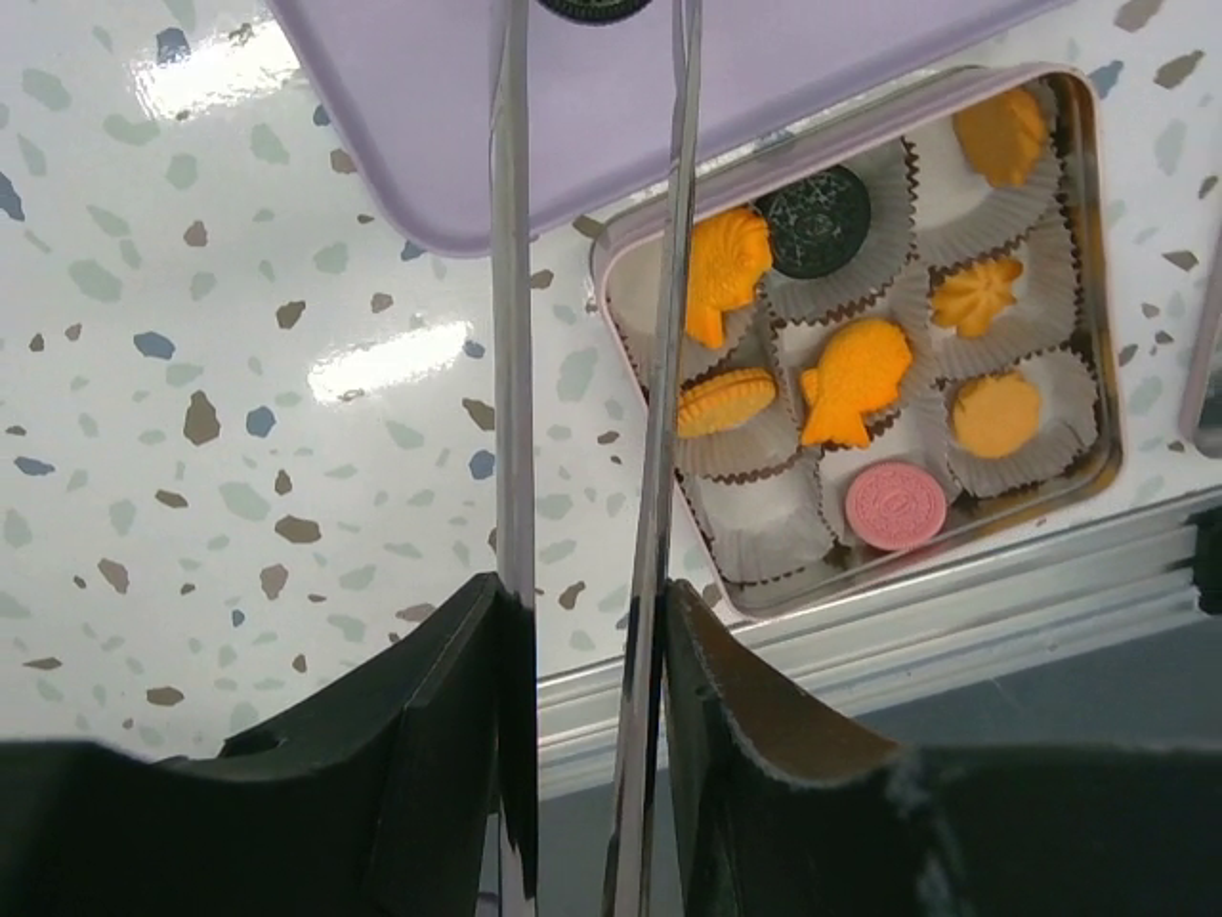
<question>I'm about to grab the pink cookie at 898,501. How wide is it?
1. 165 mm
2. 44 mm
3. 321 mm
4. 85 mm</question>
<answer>2</answer>
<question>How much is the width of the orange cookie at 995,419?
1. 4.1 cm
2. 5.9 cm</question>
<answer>1</answer>
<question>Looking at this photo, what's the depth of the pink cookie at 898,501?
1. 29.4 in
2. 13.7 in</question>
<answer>2</answer>
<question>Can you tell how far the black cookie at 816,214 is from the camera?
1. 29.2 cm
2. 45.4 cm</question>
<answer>1</answer>
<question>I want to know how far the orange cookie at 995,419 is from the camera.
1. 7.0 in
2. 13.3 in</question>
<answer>2</answer>
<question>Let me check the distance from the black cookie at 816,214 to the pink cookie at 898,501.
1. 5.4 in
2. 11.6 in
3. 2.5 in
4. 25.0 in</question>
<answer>1</answer>
